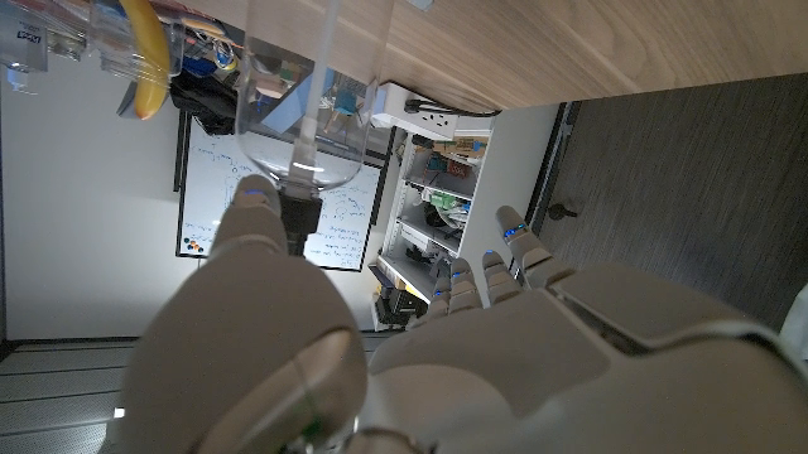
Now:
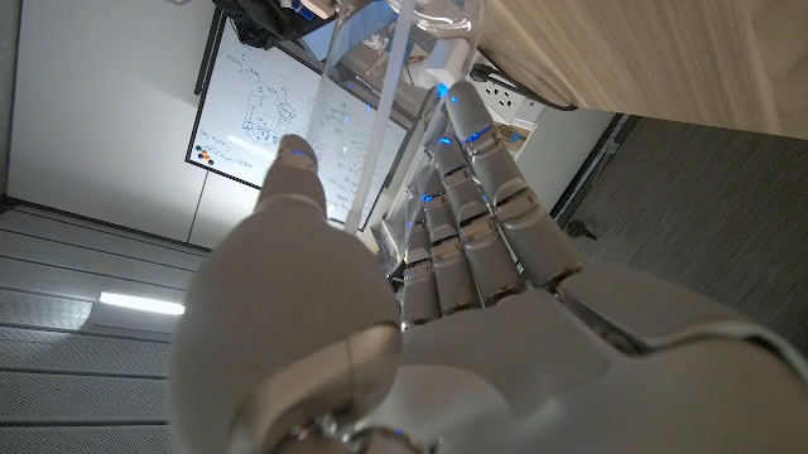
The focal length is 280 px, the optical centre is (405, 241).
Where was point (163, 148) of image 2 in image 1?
[153, 249]
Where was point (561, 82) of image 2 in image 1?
[479, 96]
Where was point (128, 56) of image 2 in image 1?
[106, 175]
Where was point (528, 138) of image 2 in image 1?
[488, 143]
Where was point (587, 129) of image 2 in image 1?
[541, 119]
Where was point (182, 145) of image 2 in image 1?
[170, 242]
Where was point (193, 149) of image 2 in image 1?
[182, 242]
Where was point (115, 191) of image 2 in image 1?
[112, 304]
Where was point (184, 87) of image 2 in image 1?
[164, 188]
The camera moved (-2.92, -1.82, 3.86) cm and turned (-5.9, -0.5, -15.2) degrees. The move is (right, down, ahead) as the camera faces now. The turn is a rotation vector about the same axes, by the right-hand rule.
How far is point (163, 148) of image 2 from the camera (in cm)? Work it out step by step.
In image 1: (153, 249)
Lens distortion: small
Corrected for the turn = (153, 249) rotated by (5.9, 0.5, 15.2) degrees = (164, 154)
Shift in y = 154 - 148 = 6 px, too small to triangulate
Depth ~ 178.5 cm
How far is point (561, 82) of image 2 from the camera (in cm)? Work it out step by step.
In image 1: (479, 96)
Lens distortion: small, but non-square pixels can throw off triangulation
Depth ~ 33.6 cm
